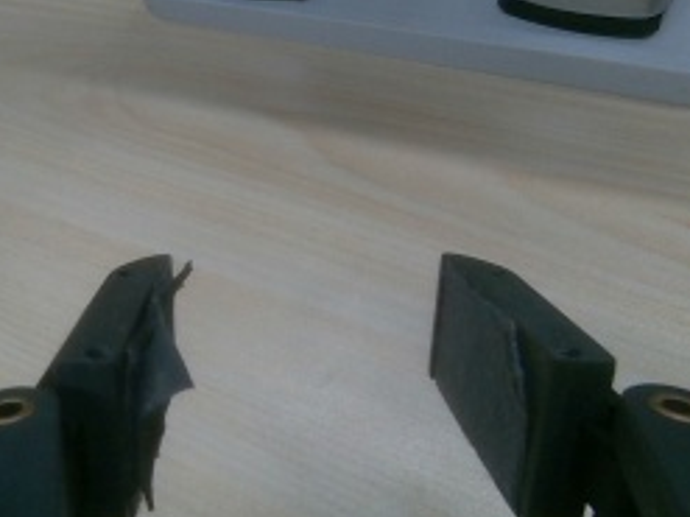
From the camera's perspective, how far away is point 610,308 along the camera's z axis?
6.68 inches

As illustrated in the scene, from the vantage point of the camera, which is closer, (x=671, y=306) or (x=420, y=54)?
(x=671, y=306)

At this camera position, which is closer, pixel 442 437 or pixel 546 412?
pixel 546 412

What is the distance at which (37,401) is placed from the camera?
0.210 feet

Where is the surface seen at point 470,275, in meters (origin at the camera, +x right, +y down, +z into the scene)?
(0.019, 0.003, 0.099)

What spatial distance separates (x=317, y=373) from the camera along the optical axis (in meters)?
0.17

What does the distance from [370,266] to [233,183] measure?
0.06 metres

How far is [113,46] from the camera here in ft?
0.82

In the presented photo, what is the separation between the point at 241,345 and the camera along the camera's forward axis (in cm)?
17.4

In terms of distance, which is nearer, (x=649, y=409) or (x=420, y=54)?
(x=649, y=409)

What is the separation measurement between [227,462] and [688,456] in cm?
11.6

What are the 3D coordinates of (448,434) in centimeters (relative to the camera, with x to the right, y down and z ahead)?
(2.5, 4.4, 15.8)

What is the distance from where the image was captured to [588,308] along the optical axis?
0.17 m

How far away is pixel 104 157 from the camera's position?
0.712ft

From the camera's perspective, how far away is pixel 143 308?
8.2 cm

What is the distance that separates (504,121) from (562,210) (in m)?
0.04

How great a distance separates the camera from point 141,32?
0.832ft

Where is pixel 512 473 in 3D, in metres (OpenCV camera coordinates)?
(0.021, 0.028, 0.083)

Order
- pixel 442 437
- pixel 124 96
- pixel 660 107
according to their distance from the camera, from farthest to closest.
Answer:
pixel 124 96, pixel 660 107, pixel 442 437

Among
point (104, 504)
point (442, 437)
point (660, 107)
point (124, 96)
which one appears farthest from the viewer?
point (124, 96)

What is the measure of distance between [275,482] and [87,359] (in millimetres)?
98

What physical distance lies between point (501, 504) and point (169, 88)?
0.607 feet
